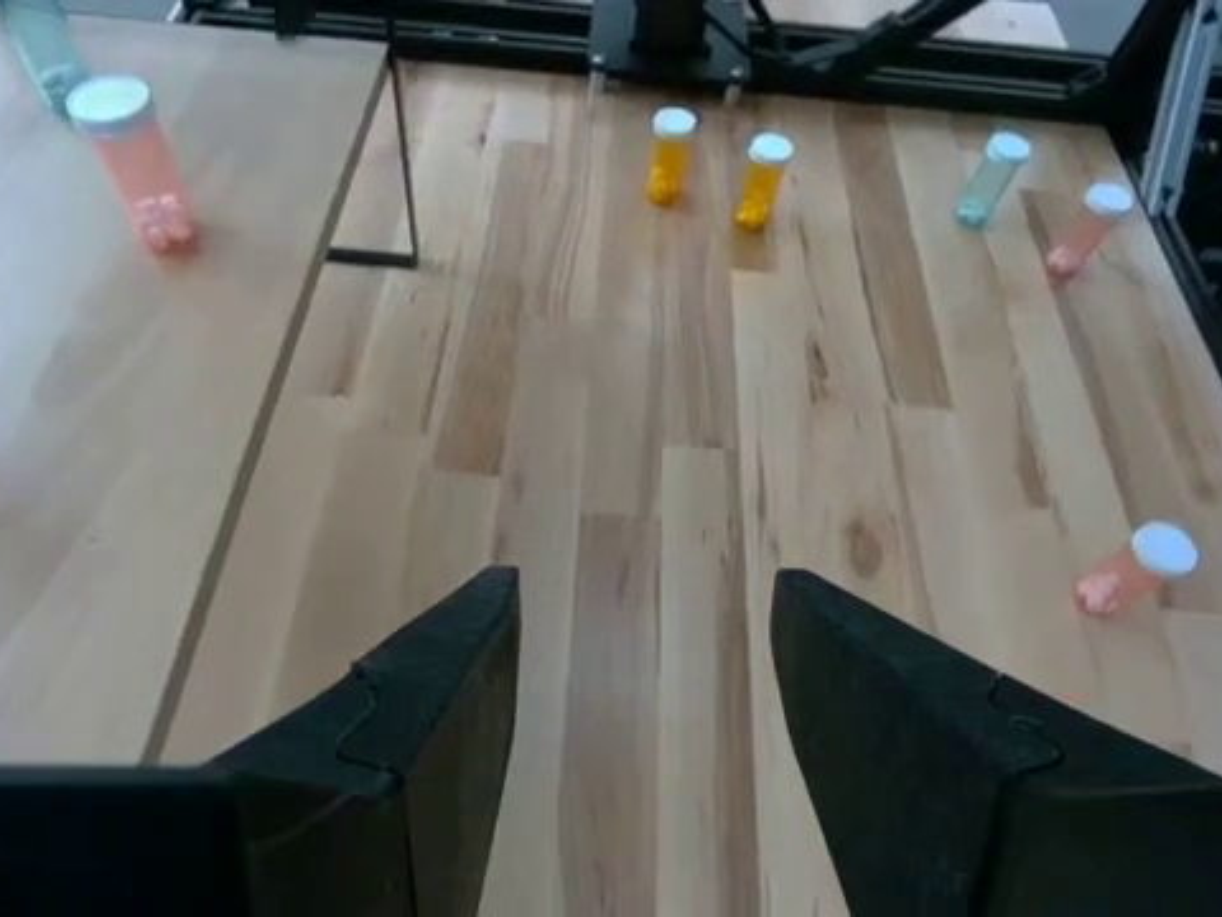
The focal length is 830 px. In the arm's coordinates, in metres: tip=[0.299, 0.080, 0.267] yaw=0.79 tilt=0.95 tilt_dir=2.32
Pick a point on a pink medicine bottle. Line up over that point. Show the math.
Pink medicine bottle: at (108, 103)
Where the gripper would land: (578, 896)
Offset right in the picture ≈ -0.178 m
Offset up in the picture ≈ 0.228 m
Picture right, in the arm's axes = (cos(yaw), sin(yaw)) = (cos(0.79), sin(0.79)) = (0.704, 0.710)
Picture up, in the arm's axes = (-sin(yaw), cos(yaw)) = (-0.710, 0.704)
Move = offset right * picture right + offset up * picture up = -0.178 * (0.704, 0.710) + 0.228 * (-0.710, 0.704) = (-0.287, 0.034) m
Target = tip + move = (0.299, 0.080) + (-0.287, 0.034) = (0.012, 0.114) m
Distance to move = sqrt((-0.287)^2 + 0.034^2) = 0.289 m
Lined up to begin with (within 0.02 m)? 0.289 >= 0.02, so no
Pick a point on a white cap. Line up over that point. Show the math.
White cap: at (1159, 543)
Where the gripper would land: (578, 896)
Offset right in the picture ≈ 0.272 m
Offset up in the picture ≈ 0.140 m
Picture right, in the arm's axes = (cos(yaw), sin(yaw)) = (cos(0.79), sin(0.79)) = (0.704, 0.710)
Picture up, in the arm's axes = (-sin(yaw), cos(yaw)) = (-0.710, 0.704)
Move = offset right * picture right + offset up * picture up = 0.272 * (0.704, 0.710) + 0.140 * (-0.710, 0.704) = (0.092, 0.292) m
Target = tip + move = (0.299, 0.080) + (0.092, 0.292) = (0.391, 0.372) m
Distance to move = sqrt(0.092^2 + 0.292^2) = 0.306 m
Lined up to begin with (within 0.02 m)? 0.306 >= 0.02, so no
